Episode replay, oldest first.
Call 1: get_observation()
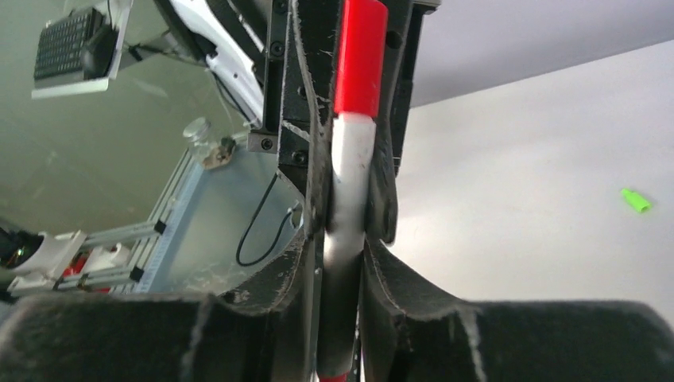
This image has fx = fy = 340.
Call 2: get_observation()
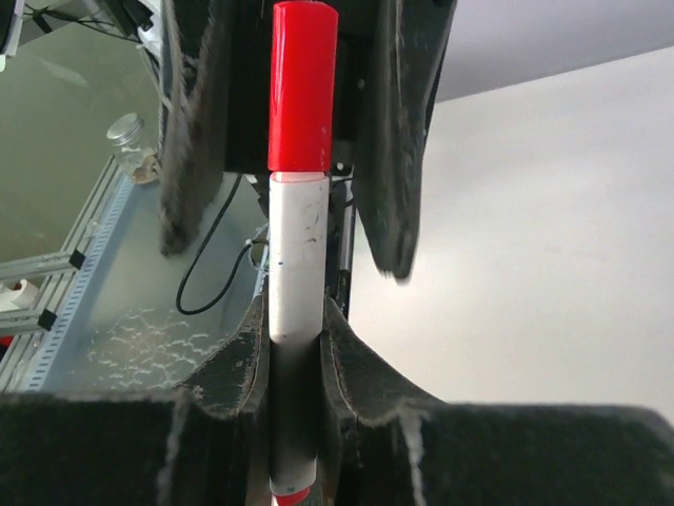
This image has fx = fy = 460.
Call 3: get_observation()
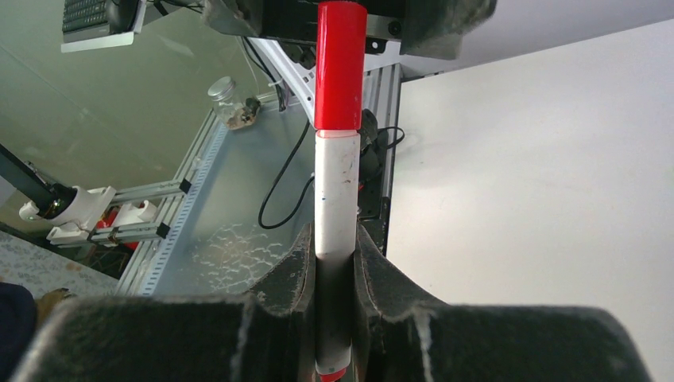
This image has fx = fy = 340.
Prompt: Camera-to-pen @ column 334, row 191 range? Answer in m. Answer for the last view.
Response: The distance between the lens and the pen @ column 334, row 191 is 0.098 meters.

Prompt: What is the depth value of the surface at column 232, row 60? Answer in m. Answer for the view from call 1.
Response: The distance between the camera and the surface at column 232, row 60 comes out to 0.448 meters.

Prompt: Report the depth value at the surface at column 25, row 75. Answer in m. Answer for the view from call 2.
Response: The camera is separated from the surface at column 25, row 75 by 1.176 meters.

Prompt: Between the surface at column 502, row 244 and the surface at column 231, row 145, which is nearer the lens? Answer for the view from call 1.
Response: Between the surface at column 231, row 145 and the surface at column 502, row 244, the one more in the foreground is the surface at column 502, row 244.

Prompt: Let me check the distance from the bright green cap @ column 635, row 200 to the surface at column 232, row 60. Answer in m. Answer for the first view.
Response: The bright green cap @ column 635, row 200 and the surface at column 232, row 60 sit about 0.555 meters from each other.

